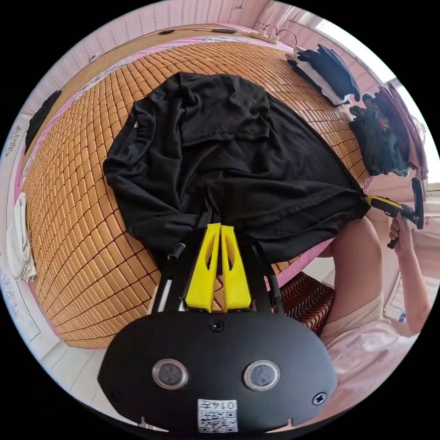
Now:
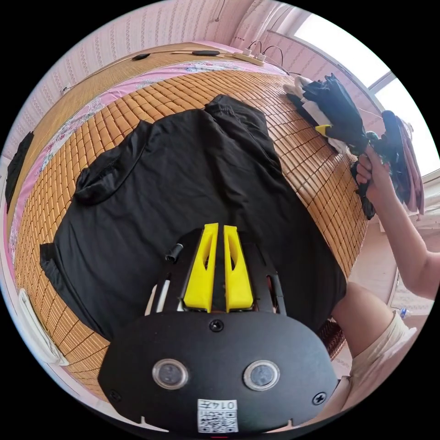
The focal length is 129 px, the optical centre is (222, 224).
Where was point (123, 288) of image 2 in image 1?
[123, 127]
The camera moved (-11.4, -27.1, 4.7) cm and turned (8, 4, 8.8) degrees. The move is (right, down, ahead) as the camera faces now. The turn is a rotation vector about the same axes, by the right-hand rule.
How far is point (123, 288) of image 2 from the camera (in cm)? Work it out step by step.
Same point in image 1: (123, 127)
Lens distortion: too large to triangulate
Estimated depth ≈ 16.0 cm
